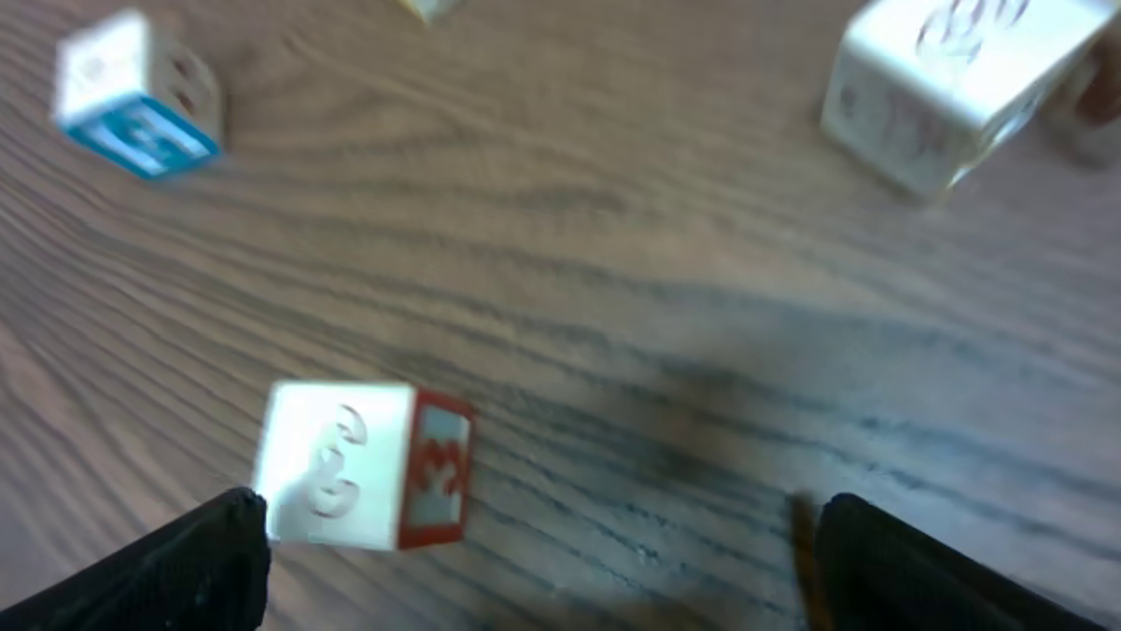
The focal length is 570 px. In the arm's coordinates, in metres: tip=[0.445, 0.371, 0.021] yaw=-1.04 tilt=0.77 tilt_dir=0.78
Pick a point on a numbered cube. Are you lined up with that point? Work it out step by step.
Numbered cube: pixel (359, 481)
Going straight down, the gripper lands at: (583, 517)
Error right in the image ~ -0.035 m
Error up in the image ~ 0.005 m
Image right, in the arm's axes = (cos(yaw), sin(yaw)) = (cos(-1.04), sin(-1.04)) = (0.506, -0.862)
Image up, in the arm's axes = (-sin(yaw), cos(yaw)) = (0.862, 0.506)
Move = error right * image right + error up * image up = -0.035 * (0.506, -0.862) + 0.005 * (0.862, 0.506) = (-0.013, 0.033) m
Goal = tip + move = (0.445, 0.371) + (-0.013, 0.033) = (0.432, 0.404) m
Length of the move = sqrt((-0.013)**2 + 0.033**2) = 0.035 m
Lined up (within 0.02 m)? 0.035 >= 0.02, so no
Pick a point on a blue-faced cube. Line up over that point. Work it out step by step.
Blue-faced cube: pixel (137, 93)
Going straight down, the gripper lands at: (583, 517)
Error right in the image ~ -0.119 m
Error up in the image ~ 0.107 m
Image right, in the arm's axes = (cos(yaw), sin(yaw)) = (cos(-1.04), sin(-1.04)) = (0.506, -0.862)
Image up, in the arm's axes = (-sin(yaw), cos(yaw)) = (0.862, 0.506)
Move = error right * image right + error up * image up = -0.119 * (0.506, -0.862) + 0.107 * (0.862, 0.506) = (0.032, 0.157) m
Goal = tip + move = (0.445, 0.371) + (0.032, 0.157) = (0.477, 0.528) m
Length of the move = sqrt(0.032**2 + 0.157**2) = 0.160 m
Lined up to begin with (within 0.02 m)? 0.160 >= 0.02, so no
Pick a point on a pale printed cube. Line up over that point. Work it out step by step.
Pale printed cube: pixel (951, 63)
Going straight down, the gripper lands at: (583, 517)
Error right in the image ~ 0.071 m
Error up in the image ~ 0.075 m
Image right, in the arm's axes = (cos(yaw), sin(yaw)) = (cos(-1.04), sin(-1.04)) = (0.506, -0.862)
Image up, in the arm's axes = (-sin(yaw), cos(yaw)) = (0.862, 0.506)
Move = error right * image right + error up * image up = 0.071 * (0.506, -0.862) + 0.075 * (0.862, 0.506) = (0.101, -0.023) m
Goal = tip + move = (0.445, 0.371) + (0.101, -0.023) = (0.546, 0.348) m
Length of the move = sqrt(0.101**2 + (-0.023)**2) = 0.104 m
Lined up to begin with (within 0.02 m)? 0.104 >= 0.02, so no
